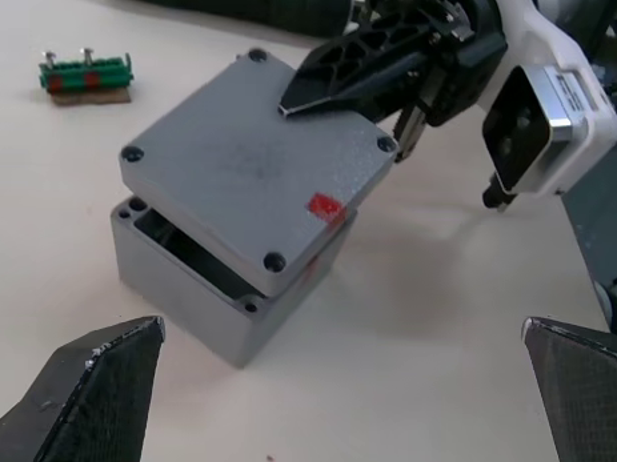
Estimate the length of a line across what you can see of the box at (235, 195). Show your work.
Physical size ~ 9.5 cm
Edge pixels: (153, 304), (297, 116)
Apparent size = sqrt((297 - 153)**2 + (304 - 116)**2) = 237 px
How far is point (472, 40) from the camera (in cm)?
20.7
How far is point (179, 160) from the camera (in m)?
0.174
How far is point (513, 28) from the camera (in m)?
0.214
